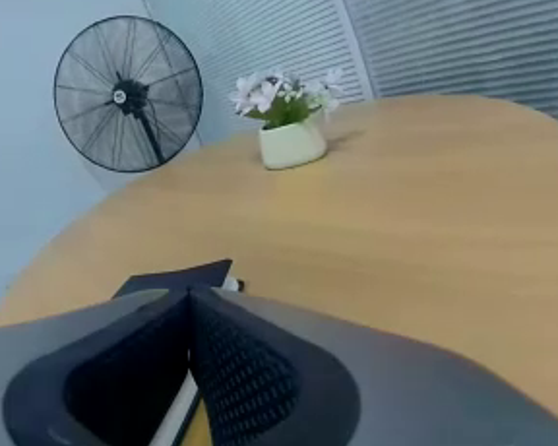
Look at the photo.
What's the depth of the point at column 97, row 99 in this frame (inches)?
around 44.3 in
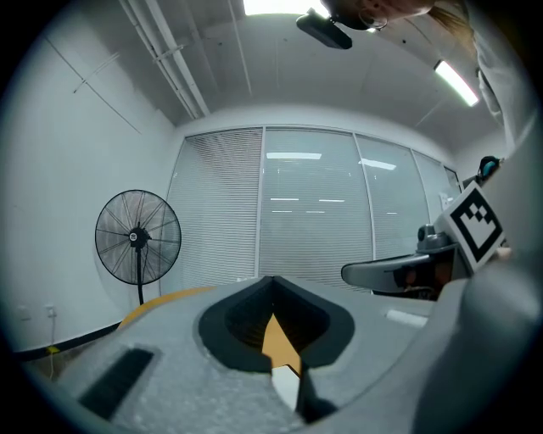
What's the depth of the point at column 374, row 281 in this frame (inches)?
around 4.0 in
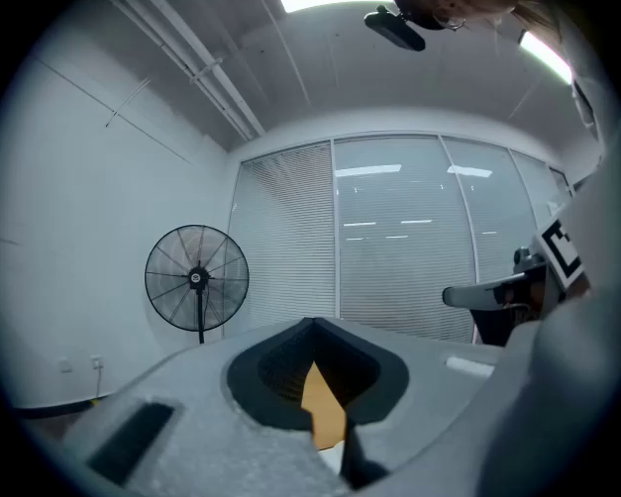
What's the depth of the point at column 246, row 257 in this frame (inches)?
around 51.9 in
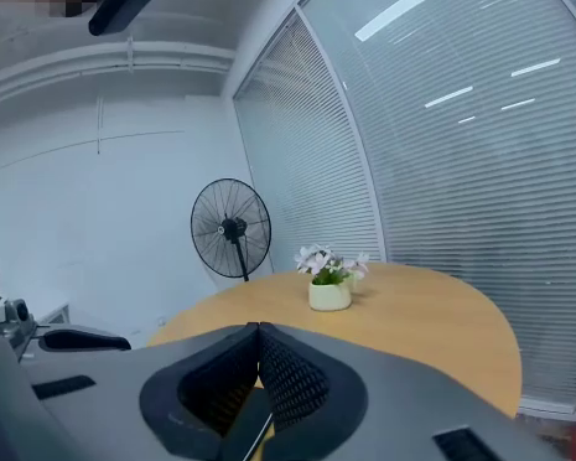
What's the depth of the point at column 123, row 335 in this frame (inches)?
around 45.5 in
